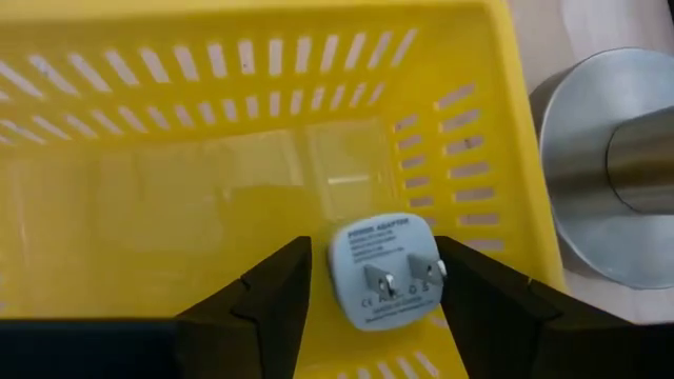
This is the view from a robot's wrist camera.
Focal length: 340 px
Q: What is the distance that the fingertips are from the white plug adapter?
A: about 2.9 cm
